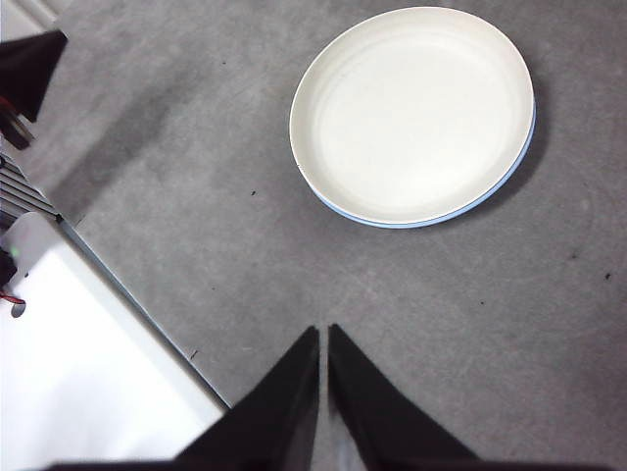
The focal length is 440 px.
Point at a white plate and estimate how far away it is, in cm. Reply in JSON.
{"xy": [413, 113], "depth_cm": 39.3}
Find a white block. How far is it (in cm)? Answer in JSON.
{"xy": [68, 363], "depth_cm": 42.0}
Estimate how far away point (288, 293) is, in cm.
37.9
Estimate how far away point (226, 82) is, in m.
0.492
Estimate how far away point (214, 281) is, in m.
0.406
